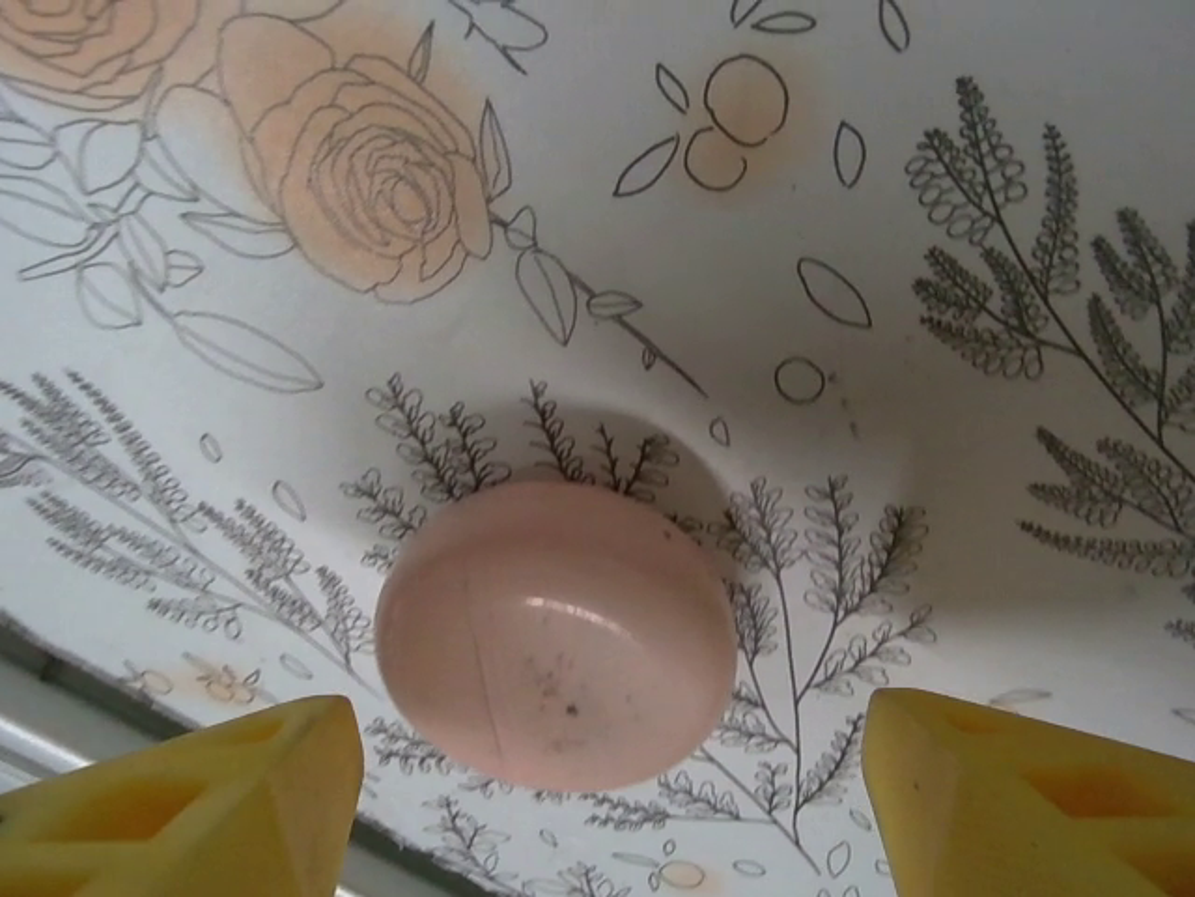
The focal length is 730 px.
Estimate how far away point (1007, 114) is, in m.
0.072
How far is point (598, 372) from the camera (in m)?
0.091
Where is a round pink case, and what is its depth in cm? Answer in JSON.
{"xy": [551, 636], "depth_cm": 8.9}
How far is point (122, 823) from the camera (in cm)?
7.0
